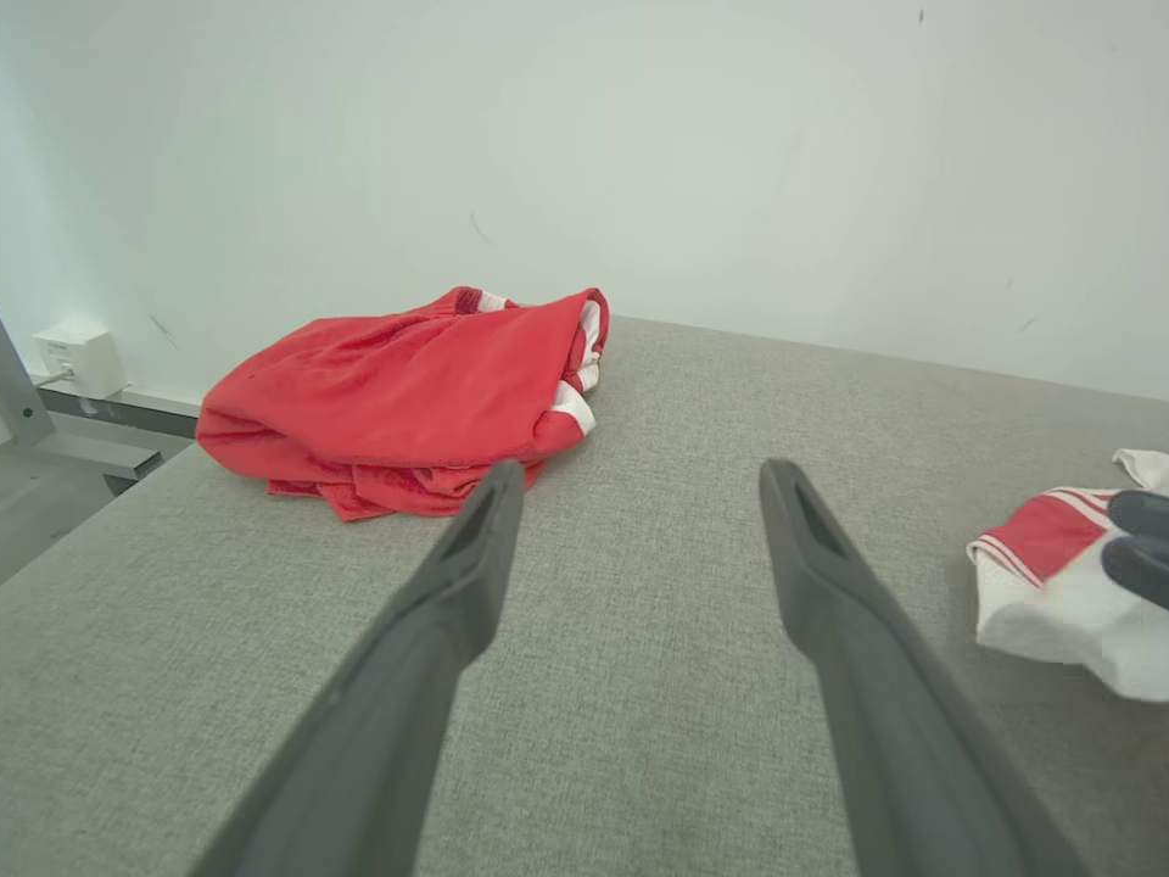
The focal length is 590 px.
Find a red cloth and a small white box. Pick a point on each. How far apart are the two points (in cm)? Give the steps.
Red cloth: pixel (372, 412), depth ≈ 27.2 cm
Small white box: pixel (74, 345), depth ≈ 75.7 cm
Gap in the image plane ≈ 65.6 cm
Depth gap = 75.7 - 27.2 = 48.5 cm
Total distance = √(gap in the image plane² + depth gap²) = √(65.6² + 48.5²) = 81.6 cm
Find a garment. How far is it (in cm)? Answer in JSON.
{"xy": [1058, 616], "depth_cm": 17.4}
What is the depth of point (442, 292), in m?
0.679
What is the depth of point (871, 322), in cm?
61.3
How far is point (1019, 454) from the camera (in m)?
0.330
